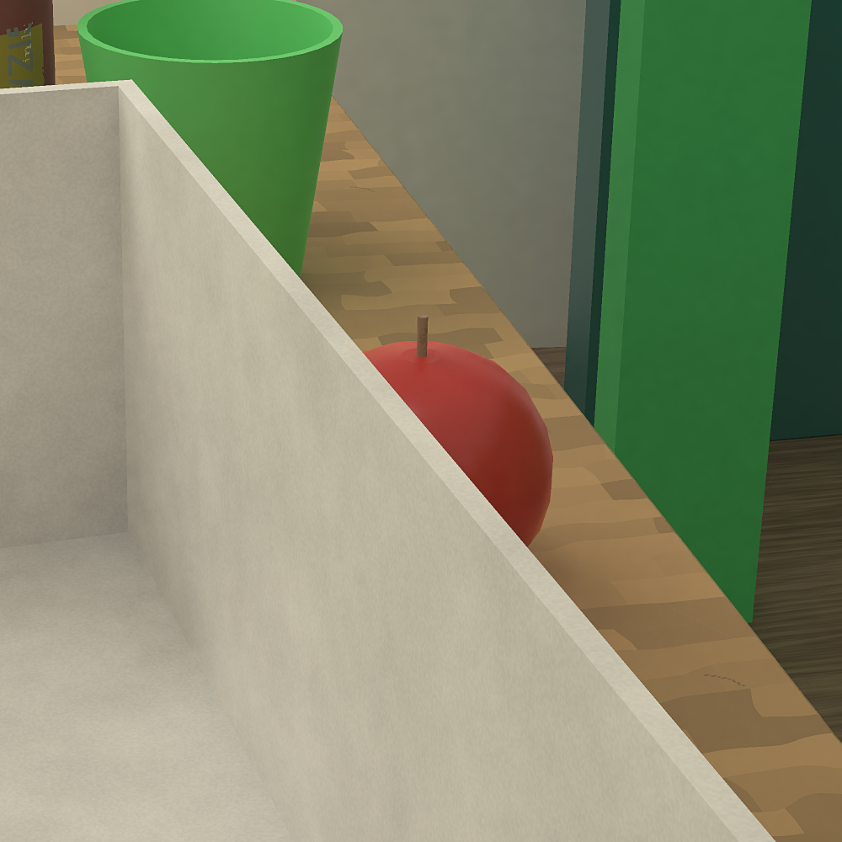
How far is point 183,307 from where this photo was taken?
0.539 m

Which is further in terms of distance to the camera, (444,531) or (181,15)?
(181,15)

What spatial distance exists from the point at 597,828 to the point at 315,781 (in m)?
0.147

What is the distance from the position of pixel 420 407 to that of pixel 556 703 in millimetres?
226

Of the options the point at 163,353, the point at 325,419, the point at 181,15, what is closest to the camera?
the point at 325,419

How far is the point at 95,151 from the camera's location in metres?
0.581

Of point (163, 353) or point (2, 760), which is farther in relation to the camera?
point (163, 353)

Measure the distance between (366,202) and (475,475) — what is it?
31.6cm

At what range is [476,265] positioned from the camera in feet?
9.459

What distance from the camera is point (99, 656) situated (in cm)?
56.7

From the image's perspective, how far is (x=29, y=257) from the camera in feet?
1.924

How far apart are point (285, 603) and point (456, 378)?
0.109 m

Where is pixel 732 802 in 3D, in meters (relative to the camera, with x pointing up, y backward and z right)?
(-0.047, -0.305, 0.039)

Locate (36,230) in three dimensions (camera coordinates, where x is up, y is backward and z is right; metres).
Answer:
(0.045, -0.584, -0.091)

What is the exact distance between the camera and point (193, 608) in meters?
0.564

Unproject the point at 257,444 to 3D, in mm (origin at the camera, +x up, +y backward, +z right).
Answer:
(-5, -493, -33)

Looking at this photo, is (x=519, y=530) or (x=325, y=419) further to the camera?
(x=519, y=530)

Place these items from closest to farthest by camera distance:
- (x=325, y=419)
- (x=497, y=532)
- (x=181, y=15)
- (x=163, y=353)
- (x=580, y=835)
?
(x=580, y=835) → (x=497, y=532) → (x=325, y=419) → (x=163, y=353) → (x=181, y=15)

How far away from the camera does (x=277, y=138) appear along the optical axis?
75.2 cm

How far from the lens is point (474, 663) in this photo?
0.382m

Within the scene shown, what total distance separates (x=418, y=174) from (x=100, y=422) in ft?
7.336

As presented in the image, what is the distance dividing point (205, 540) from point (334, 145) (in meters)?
0.406

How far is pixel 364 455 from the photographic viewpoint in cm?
42.5
